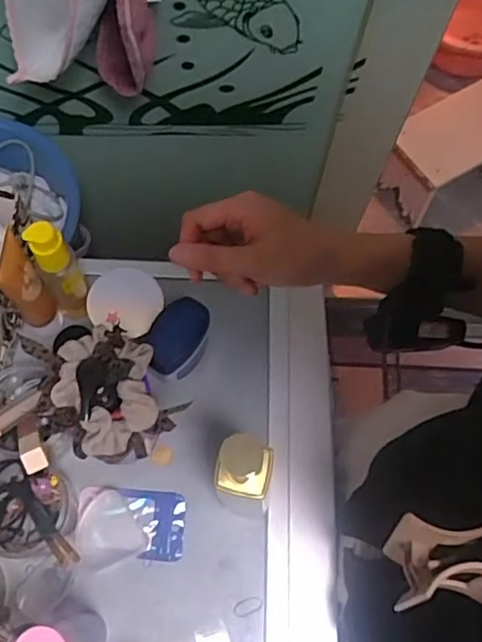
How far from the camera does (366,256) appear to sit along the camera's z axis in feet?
1.440

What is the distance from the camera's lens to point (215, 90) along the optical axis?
927mm

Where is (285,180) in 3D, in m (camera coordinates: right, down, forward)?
(0.080, -0.263, 1.150)

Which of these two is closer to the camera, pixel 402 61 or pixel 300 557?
pixel 300 557

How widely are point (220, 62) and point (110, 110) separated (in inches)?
8.08

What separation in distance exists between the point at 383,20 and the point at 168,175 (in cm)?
43.0

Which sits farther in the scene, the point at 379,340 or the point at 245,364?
the point at 245,364

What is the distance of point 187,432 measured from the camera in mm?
568

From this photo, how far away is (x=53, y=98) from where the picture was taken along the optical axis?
92.7 centimetres

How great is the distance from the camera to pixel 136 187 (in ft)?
3.600

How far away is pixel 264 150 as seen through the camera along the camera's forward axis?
3.470ft

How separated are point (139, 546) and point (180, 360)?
17.1 cm

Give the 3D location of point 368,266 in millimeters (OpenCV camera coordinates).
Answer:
(89, -38, 441)

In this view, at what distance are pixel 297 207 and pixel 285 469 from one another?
79.0 centimetres

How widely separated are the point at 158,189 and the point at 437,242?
2.433 feet

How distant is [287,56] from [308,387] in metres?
0.533

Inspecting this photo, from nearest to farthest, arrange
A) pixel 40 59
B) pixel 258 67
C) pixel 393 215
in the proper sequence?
pixel 40 59 → pixel 258 67 → pixel 393 215

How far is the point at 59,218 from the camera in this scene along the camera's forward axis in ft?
2.841

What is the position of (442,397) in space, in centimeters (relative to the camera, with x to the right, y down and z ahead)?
(18.4, 7.1, 57.5)

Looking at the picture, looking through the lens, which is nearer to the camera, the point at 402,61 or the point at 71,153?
the point at 402,61

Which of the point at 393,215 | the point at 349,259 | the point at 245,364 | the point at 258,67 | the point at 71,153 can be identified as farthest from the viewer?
the point at 393,215

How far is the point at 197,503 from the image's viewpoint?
54.5cm

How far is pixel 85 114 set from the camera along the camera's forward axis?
3.176 feet
